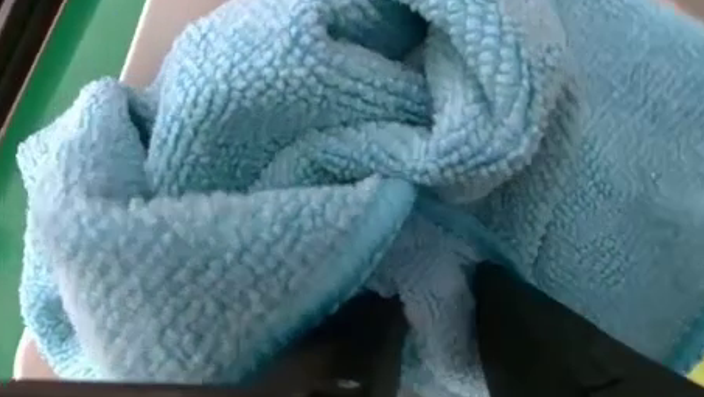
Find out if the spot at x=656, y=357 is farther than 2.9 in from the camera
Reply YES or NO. YES
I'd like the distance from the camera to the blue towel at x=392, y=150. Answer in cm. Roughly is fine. 8 cm
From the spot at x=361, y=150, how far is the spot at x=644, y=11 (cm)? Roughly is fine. 6 cm
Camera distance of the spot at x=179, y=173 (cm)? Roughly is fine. 9 cm
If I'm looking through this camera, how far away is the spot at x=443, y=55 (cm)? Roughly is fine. 8 cm
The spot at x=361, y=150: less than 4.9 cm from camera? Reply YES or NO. NO
